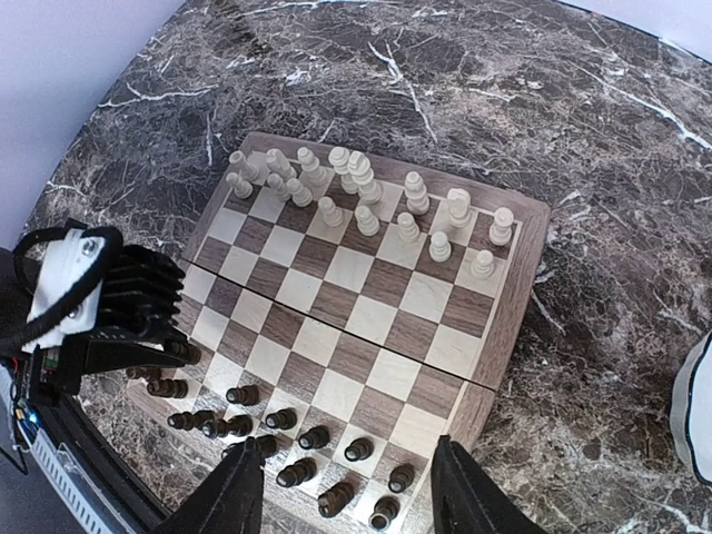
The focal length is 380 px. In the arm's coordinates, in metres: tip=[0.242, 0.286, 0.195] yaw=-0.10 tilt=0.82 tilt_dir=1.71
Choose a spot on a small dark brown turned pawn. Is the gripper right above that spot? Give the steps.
Small dark brown turned pawn: pixel (332, 501)
Going straight down, the gripper lands at: (405, 423)
Offset right in the image ≈ -0.043 m
Offset up in the image ≈ -0.050 m
Image right, in the arm's axes = (cos(yaw), sin(yaw)) = (cos(-0.10), sin(-0.10)) = (0.995, -0.100)
Image up, in the arm's axes = (-sin(yaw), cos(yaw)) = (0.100, 0.995)
Move = offset right × image right + offset up × image up = -0.043 × (0.995, -0.100) + (-0.050) × (0.100, 0.995) = (-0.048, -0.045) m
Goal = tip + move = (0.242, 0.286) + (-0.048, -0.045) = (0.194, 0.241) m
Distance to move = √((-0.048)² + (-0.045)²) = 0.066 m
Lined up (within 0.02 m)? 0.066 ≥ 0.02, so no
